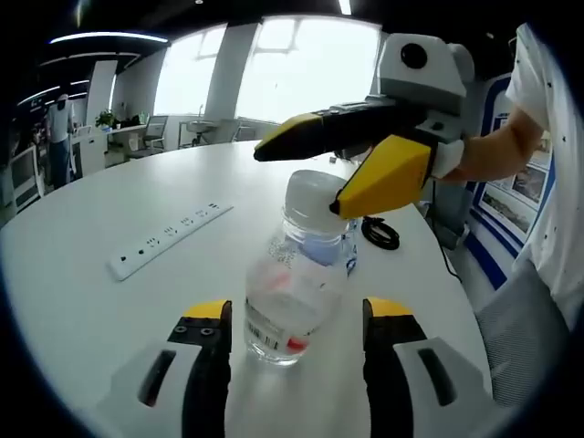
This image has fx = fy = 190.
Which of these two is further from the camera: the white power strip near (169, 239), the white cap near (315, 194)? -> The white power strip
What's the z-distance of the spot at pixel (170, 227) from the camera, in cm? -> Around 28.9 centimetres
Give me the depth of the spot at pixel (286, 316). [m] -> Around 0.092 metres
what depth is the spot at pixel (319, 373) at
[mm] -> Around 144 millimetres
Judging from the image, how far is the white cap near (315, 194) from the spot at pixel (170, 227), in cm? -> Around 32.1 centimetres
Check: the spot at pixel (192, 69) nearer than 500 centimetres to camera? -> Yep
